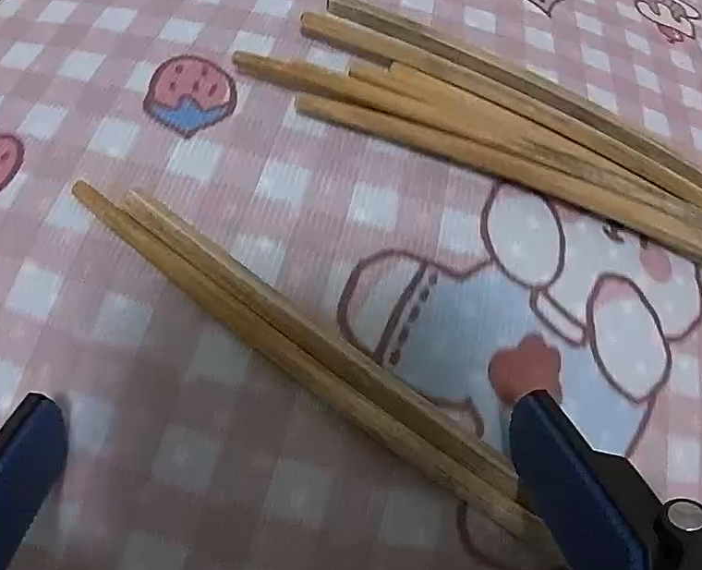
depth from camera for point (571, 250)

0.149 m

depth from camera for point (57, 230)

0.126 m

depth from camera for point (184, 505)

0.105 m

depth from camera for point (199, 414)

0.114 m

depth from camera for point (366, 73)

0.160 m

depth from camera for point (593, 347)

0.136 m

